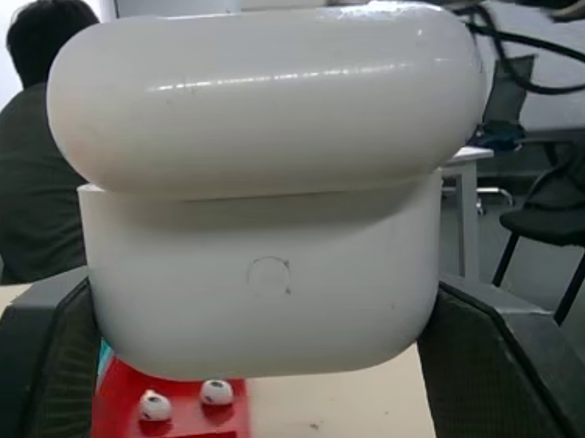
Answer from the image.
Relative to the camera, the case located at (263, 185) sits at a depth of 78 millimetres.
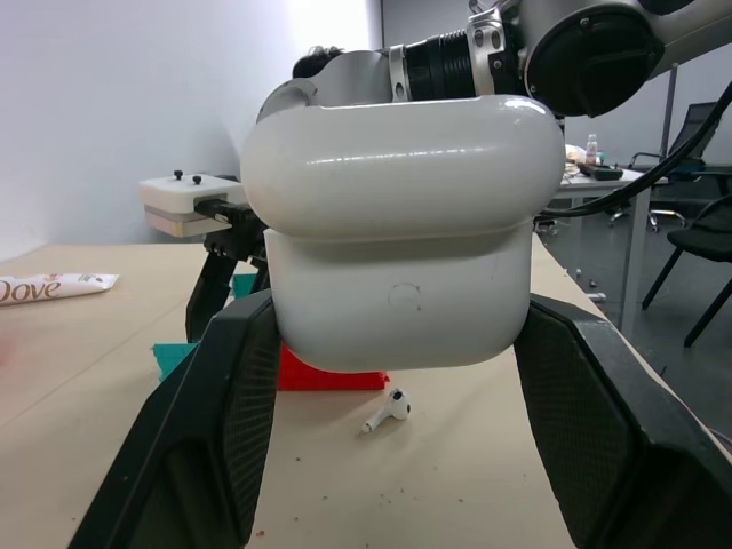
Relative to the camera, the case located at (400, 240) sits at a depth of 79 millimetres.
